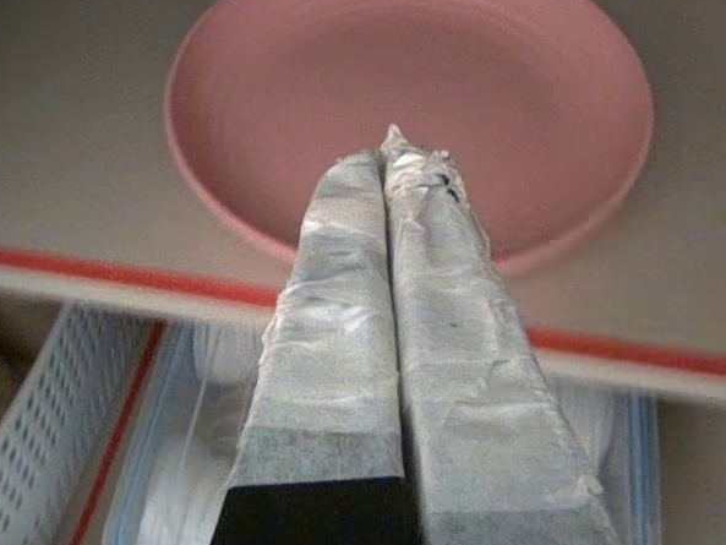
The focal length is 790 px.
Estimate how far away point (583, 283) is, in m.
0.305
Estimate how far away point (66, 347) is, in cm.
54.9
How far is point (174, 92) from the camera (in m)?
0.339
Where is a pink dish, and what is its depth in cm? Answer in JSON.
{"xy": [420, 34], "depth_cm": 39.0}
